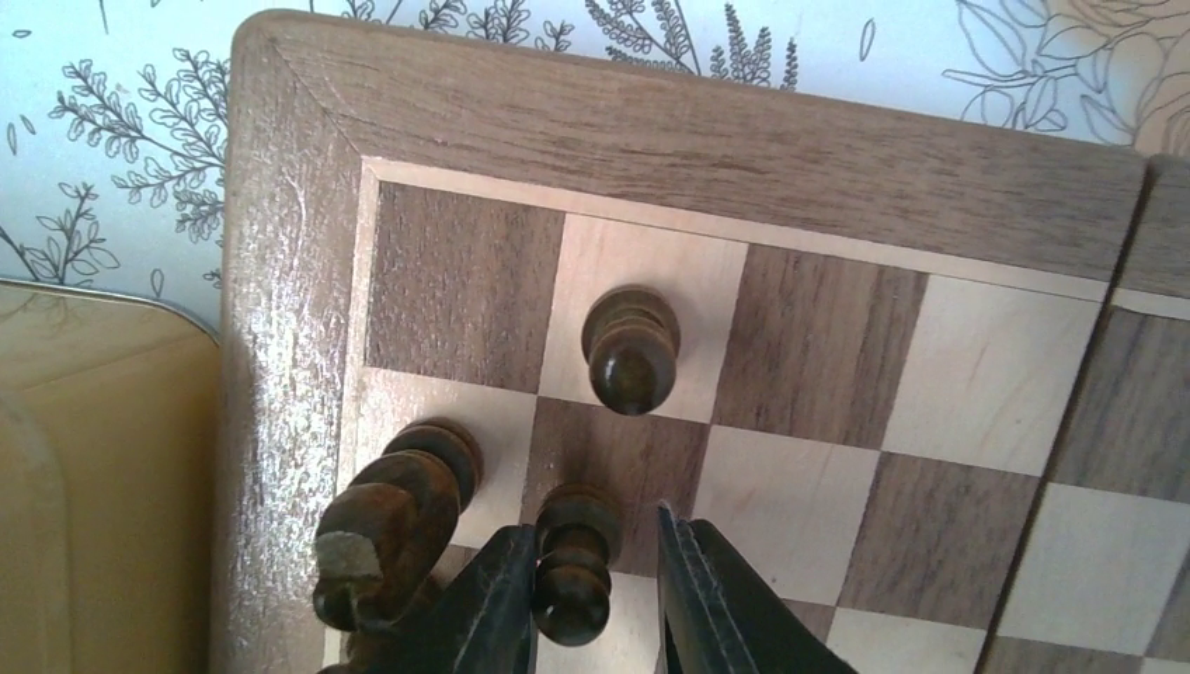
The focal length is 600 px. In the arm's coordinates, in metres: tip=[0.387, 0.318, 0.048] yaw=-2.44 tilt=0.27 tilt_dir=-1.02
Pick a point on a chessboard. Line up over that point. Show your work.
Chessboard: at (675, 127)
Going straight down, the gripper lands at: (609, 556)
Error right in the image ≈ 0.011 m
Error up in the image ≈ 0.066 m
Image right, in the arm's axes = (cos(yaw), sin(yaw)) = (cos(-2.44), sin(-2.44)) = (-0.764, -0.645)
Image up, in the arm's axes = (-sin(yaw), cos(yaw)) = (0.645, -0.764)
Move = error right · image right + error up · image up = 0.011 · (-0.764, -0.645) + 0.066 · (0.645, -0.764) = (0.034, -0.058) m
Target = tip + move = (0.387, 0.318) + (0.034, -0.058) = (0.421, 0.260) m
Length of the move = √(0.034² + (-0.058)²) = 0.067 m
Lined up before the move (within 0.02 m)? 0.067 ≥ 0.02, so no
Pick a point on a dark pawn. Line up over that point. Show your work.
Dark pawn: at (573, 572)
Going straight down, the gripper lands at: (609, 556)
Error right in the image ≈ -0.005 m
Error up in the image ≈ 0.003 m
Image right, in the arm's axes = (cos(yaw), sin(yaw)) = (cos(-2.44), sin(-2.44)) = (-0.764, -0.645)
Image up, in the arm's axes = (-sin(yaw), cos(yaw)) = (0.645, -0.764)
Move = error right · image right + error up · image up = -0.005 · (-0.764, -0.645) + 0.003 · (0.645, -0.764) = (0.006, 0.001) m
Target = tip + move = (0.387, 0.318) + (0.006, 0.001) = (0.393, 0.319) m
Length of the move = √(0.006² + 0.001²) = 0.006 m
Lined up before the move (within 0.02 m)? 0.006 < 0.02, so yes
